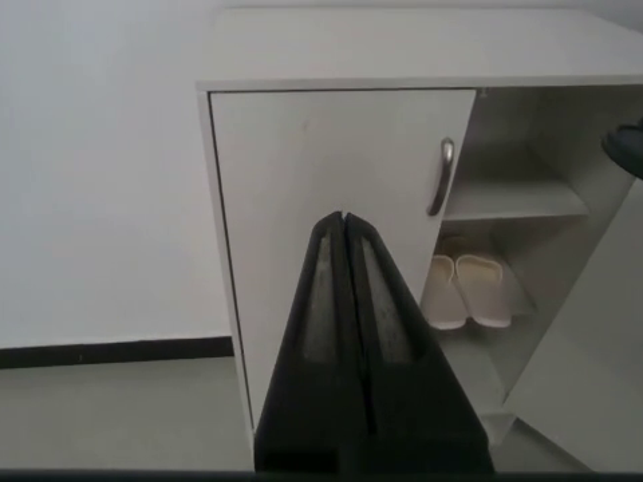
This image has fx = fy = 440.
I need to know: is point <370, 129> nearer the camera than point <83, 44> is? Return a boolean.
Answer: true
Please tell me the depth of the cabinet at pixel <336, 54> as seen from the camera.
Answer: It's 40.2 centimeters away.
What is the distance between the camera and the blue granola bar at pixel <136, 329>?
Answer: I can't tell, because I don't see any blue granola bar.
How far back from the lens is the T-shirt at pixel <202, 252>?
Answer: I'd need a view that shows the T-shirt, and this one doesn't.
